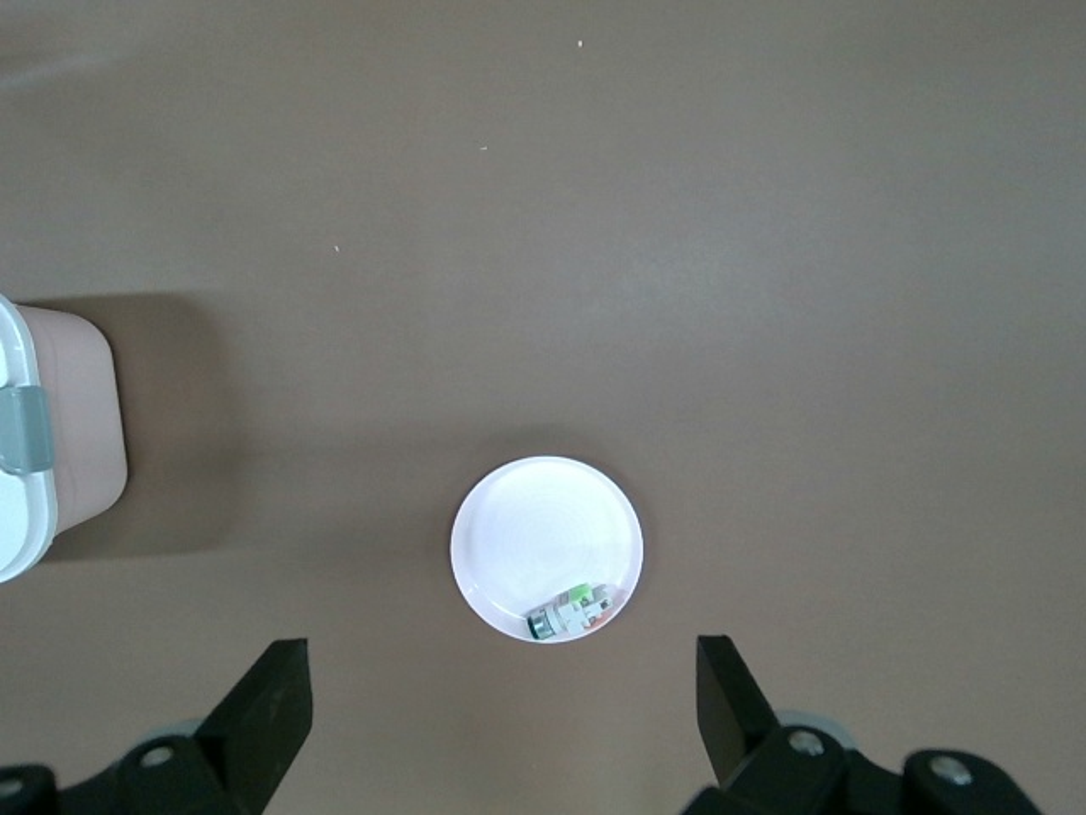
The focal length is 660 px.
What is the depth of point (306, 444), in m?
0.640
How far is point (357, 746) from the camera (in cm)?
67.1
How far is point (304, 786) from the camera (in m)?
0.676
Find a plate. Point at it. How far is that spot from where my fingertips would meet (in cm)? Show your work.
Where the fingertips would meet: pixel (503, 649), depth ≈ 16.4 cm
Plate: pixel (545, 527), depth ≈ 63.8 cm
Forward = object depth - fingertip depth = 63.8 - 16.4 = 47.4 cm
Right of the fingertips ≈ 1.0 cm
Down from the fingertips ≈ 5.4 cm
Straight-line distance = sqrt(forward^2 + right^2 + down^2) = sqrt(47.4^2 + 1.0^2 + 5.4^2) = 47.7 cm
